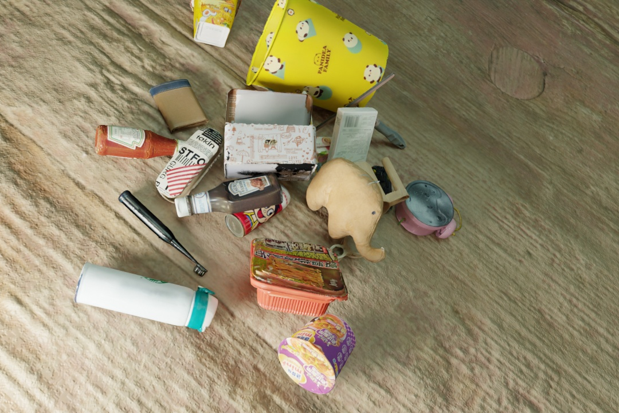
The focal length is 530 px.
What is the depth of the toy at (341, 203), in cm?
101.3
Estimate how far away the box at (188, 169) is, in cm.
101.7
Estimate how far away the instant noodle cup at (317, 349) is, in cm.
88.3
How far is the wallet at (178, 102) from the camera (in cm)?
111.4
